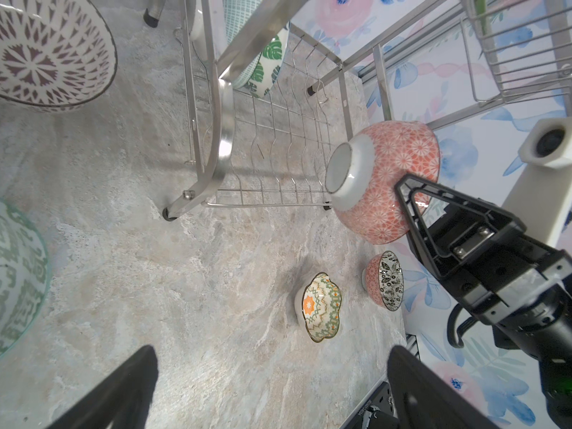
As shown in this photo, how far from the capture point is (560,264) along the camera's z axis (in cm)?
16.0

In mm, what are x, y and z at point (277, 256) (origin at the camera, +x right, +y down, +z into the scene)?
(-14, 64, 384)

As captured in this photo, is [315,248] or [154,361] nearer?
[154,361]

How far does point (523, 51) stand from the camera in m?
0.526

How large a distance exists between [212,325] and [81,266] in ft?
0.495

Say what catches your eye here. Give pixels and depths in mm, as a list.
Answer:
- coral bowl [390, 178]: 199 mm

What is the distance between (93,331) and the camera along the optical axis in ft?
0.697

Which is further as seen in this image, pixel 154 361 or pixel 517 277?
pixel 517 277

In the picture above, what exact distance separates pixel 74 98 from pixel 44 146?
0.049 m

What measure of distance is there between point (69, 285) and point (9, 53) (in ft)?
0.622

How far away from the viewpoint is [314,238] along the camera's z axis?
455 mm

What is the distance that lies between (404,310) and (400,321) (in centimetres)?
8.4

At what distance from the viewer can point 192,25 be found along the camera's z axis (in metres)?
0.227

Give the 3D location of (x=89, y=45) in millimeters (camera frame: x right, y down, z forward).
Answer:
(-182, -145, 217)

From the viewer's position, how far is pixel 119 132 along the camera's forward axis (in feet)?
0.829

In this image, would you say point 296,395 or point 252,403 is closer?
point 252,403

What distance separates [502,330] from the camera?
0.226 meters

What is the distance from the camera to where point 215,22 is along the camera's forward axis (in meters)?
0.175
